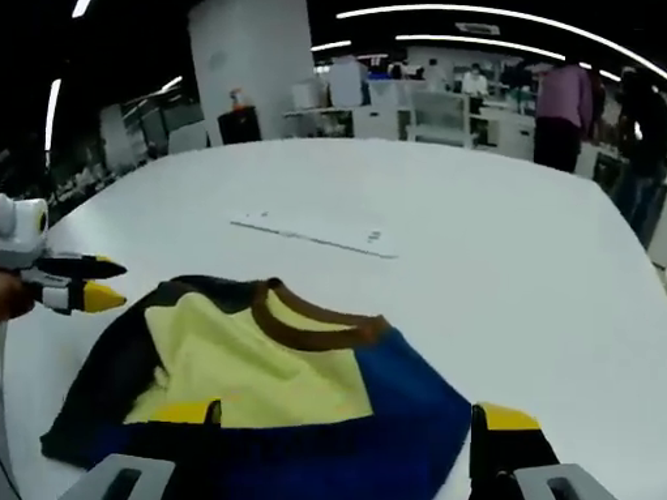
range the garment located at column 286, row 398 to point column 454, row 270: 22.5 cm
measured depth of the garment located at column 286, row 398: 18.8 cm
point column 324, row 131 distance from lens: 276.3 cm
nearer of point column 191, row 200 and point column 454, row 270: point column 454, row 270
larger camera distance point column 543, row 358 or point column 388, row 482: point column 543, row 358
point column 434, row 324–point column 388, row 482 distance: 15.0 cm
